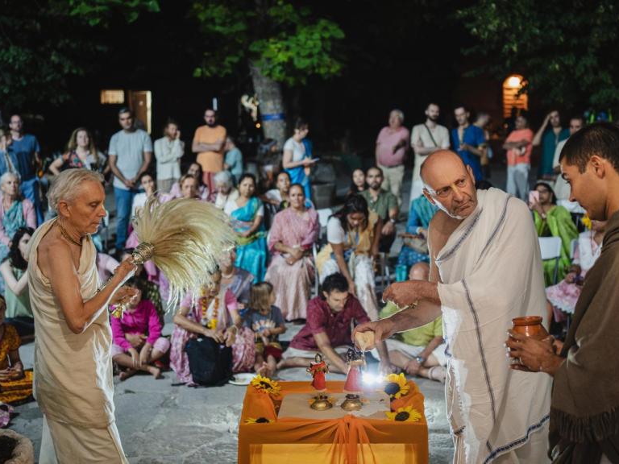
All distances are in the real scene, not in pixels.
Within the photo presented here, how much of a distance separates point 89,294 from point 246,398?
1029 mm

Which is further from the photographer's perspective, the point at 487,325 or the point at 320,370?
the point at 320,370

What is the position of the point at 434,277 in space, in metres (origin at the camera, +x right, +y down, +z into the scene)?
(0.67, 0.24, 4.33)

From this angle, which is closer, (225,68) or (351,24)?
(225,68)

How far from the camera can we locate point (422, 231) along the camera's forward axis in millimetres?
9002

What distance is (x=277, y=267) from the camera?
359 inches

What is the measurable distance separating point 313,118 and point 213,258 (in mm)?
24047

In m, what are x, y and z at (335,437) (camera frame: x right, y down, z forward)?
(0.13, 1.02, 4.07)

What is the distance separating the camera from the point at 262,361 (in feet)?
24.6

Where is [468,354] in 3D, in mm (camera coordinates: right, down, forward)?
(766, 588, 3918)

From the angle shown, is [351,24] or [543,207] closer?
[543,207]

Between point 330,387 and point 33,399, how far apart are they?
319 centimetres

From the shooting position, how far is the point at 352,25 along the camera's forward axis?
2072cm

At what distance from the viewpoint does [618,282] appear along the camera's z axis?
2685 millimetres

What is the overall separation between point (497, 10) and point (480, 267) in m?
11.9

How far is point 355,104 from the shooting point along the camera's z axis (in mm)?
31343

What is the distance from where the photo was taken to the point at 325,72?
52.8ft

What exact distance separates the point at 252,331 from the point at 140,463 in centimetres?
225

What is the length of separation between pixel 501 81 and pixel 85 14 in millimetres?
19003

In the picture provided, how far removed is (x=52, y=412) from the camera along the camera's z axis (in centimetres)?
427

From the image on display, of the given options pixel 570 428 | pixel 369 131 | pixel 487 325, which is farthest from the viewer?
pixel 369 131

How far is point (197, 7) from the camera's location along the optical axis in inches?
638

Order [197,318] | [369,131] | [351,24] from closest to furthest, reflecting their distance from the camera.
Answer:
[197,318] < [351,24] < [369,131]
